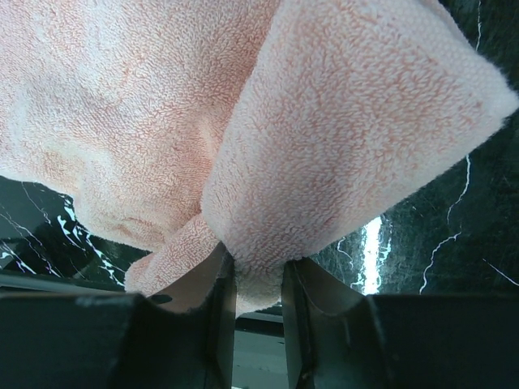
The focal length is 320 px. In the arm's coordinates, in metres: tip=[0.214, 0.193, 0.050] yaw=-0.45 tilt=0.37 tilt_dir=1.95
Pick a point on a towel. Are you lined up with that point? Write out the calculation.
Towel: at (258, 126)
Going straight down, the gripper lands at: (258, 239)
Error right in the image ≈ 0.006 m
Error up in the image ≈ 0.064 m
Image right, in the arm's axes = (cos(yaw), sin(yaw)) = (cos(-0.45), sin(-0.45)) = (0.900, -0.435)
Image up, in the arm's axes = (-sin(yaw), cos(yaw)) = (0.435, 0.900)
Move = error right × image right + error up × image up = 0.006 × (0.900, -0.435) + 0.064 × (0.435, 0.900) = (0.033, 0.055) m
Target = tip + move = (0.214, 0.193) + (0.033, 0.055) = (0.247, 0.248) m
Distance to move = √(0.033² + 0.055²) = 0.064 m
Lined up (within 0.02 m)? 0.064 ≥ 0.02, so no
